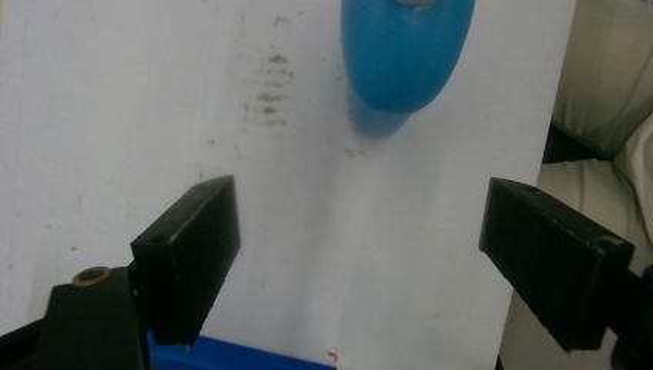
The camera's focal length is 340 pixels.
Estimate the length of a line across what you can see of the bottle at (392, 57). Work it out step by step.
Physical span ≈ 4.7 cm
Edges: (345, 57), (458, 57)
Span in the image = 458 - 345 = 113 px
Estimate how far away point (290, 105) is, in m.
0.295
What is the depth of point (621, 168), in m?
0.413
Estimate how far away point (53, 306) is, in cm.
6.0
